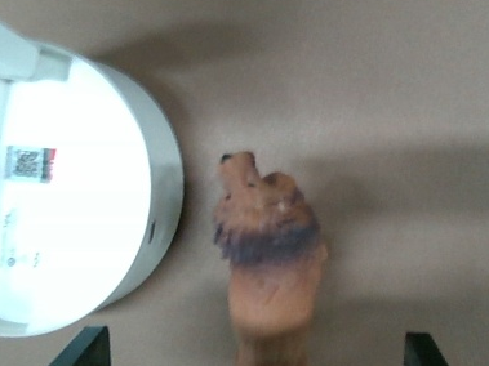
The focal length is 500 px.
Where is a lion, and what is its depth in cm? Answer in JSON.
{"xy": [269, 236], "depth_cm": 14.2}
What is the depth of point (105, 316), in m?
0.227
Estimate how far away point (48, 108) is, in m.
0.199
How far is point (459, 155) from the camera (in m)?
0.207
